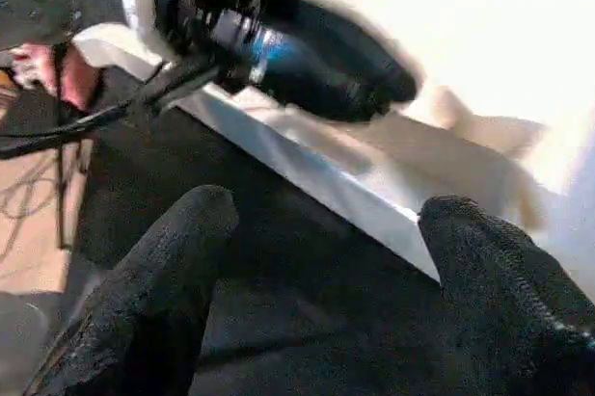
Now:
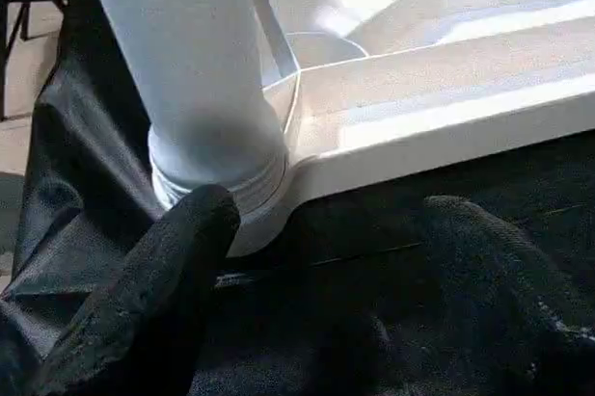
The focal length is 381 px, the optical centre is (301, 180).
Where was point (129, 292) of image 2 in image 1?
on the gripper
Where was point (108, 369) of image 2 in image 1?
on the gripper
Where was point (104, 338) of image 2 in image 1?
on the gripper
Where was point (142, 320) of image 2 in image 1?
on the gripper
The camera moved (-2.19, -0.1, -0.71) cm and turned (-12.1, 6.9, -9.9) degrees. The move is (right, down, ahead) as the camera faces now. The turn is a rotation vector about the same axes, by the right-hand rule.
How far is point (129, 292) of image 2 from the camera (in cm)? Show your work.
In image 1: it moves with the camera, so can't triangulate
Depth by eye ≈ 6.9 cm
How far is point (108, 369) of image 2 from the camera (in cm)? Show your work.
In image 1: it moves with the camera, so can't triangulate
Depth by eye ≈ 5.8 cm
